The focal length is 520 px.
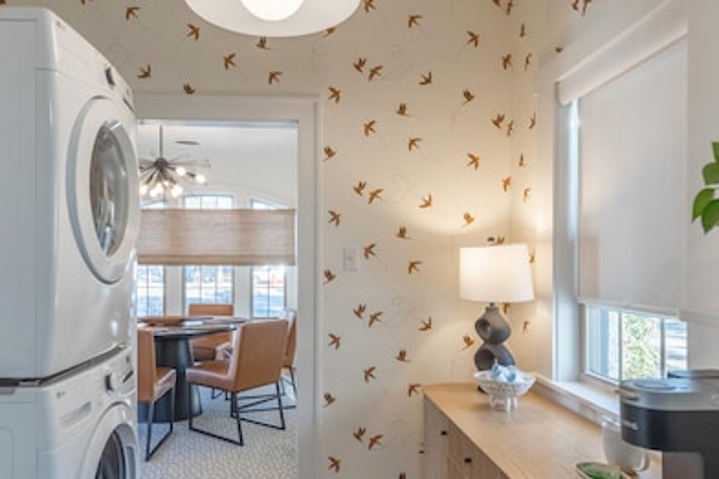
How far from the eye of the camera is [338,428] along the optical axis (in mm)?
2509

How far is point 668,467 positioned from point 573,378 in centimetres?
110

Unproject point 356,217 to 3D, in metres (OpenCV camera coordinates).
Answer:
(-0.02, -0.11, 2.56)

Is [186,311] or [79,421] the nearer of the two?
[79,421]

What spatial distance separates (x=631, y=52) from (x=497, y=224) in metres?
1.06

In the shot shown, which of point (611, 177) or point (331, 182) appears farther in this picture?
point (331, 182)

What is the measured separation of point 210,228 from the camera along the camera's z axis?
6071 millimetres

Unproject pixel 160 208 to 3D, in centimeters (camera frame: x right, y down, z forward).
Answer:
(-240, -37, 605)

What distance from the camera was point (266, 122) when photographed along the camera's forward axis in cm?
254

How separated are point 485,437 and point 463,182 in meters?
1.32

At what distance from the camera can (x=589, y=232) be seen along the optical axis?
6.86ft

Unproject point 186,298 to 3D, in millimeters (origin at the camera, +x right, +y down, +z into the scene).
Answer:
(-2151, 725, 6206)

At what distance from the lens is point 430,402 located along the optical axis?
2223 mm

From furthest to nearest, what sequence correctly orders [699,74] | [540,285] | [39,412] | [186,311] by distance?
[186,311], [540,285], [699,74], [39,412]

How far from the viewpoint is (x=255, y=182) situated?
20.4ft

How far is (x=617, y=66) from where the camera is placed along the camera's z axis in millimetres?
1842

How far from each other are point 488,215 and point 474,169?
0.78ft

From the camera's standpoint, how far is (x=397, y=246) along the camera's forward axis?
2584mm

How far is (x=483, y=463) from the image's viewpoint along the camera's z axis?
160 centimetres

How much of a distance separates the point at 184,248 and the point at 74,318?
4.94 meters

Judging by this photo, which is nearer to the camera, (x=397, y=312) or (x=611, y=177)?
(x=611, y=177)

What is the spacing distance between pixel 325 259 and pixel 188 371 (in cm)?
191

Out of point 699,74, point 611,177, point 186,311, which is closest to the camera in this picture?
point 699,74
